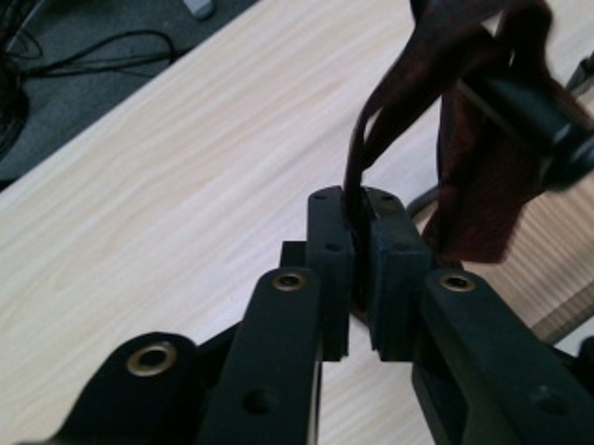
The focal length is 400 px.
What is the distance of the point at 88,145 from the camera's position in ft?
1.140

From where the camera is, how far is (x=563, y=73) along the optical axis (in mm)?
250

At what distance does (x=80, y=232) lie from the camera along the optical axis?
0.320 metres

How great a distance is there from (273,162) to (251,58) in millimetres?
98

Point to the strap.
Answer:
(366, 152)

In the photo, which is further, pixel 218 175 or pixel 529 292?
pixel 218 175

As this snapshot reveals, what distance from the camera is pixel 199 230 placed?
29.2cm

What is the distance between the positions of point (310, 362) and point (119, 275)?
275 millimetres

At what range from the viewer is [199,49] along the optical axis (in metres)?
0.347

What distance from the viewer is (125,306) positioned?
0.949ft

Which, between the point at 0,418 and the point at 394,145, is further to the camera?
the point at 0,418

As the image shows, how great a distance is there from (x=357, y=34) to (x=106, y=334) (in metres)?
0.286

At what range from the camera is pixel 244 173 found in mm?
296

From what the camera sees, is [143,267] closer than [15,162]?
Yes

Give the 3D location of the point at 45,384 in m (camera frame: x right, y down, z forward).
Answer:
(-0.173, 0.112, 0.288)

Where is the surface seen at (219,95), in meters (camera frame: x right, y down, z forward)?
(-0.061, -0.101, 0.325)

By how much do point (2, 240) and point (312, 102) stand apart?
27.3 centimetres

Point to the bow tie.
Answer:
[476, 177]

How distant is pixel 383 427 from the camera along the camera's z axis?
220 millimetres
